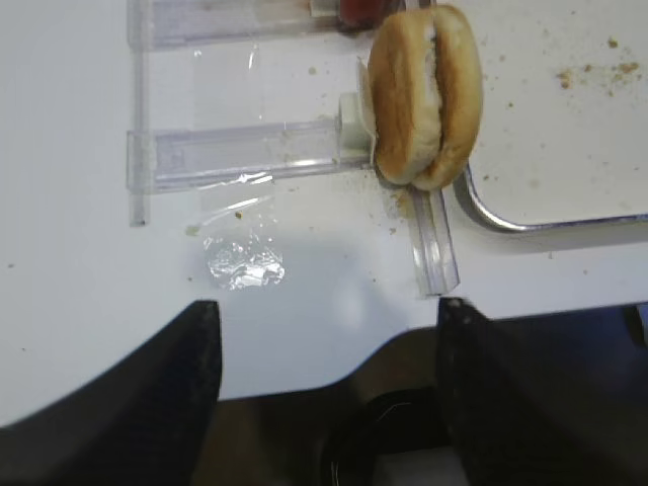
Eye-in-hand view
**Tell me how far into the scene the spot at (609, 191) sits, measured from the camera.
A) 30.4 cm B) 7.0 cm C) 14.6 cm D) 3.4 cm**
A) 30.4 cm

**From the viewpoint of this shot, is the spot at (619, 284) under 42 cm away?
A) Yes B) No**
A) Yes

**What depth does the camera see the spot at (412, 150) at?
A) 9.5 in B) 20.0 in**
A) 9.5 in

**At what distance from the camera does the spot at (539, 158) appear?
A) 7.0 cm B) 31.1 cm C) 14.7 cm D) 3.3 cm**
B) 31.1 cm

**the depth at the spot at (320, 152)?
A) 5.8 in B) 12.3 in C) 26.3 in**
B) 12.3 in

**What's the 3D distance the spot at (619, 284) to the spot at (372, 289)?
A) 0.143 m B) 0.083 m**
A) 0.143 m

